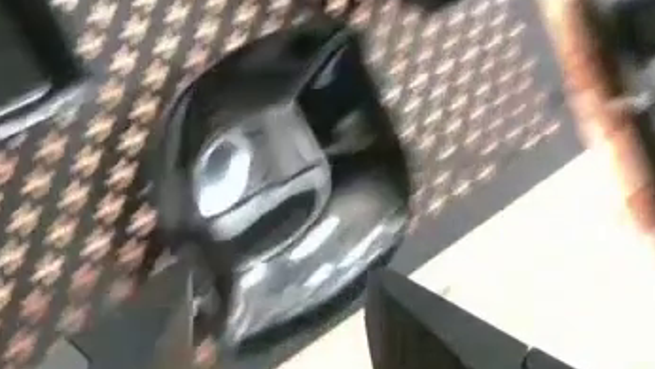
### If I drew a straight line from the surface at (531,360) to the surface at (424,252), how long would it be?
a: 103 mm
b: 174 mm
b

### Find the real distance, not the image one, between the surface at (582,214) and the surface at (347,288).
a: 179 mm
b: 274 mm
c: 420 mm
c

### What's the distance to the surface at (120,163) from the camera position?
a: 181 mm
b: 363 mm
a

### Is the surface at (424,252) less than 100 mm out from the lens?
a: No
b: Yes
a

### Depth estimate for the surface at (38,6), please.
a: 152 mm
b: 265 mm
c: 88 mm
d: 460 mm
a

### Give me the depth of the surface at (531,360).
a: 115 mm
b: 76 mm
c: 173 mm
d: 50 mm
b

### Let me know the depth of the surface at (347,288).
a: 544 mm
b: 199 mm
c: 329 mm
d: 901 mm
b

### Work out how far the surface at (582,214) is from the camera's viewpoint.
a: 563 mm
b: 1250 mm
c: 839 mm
a

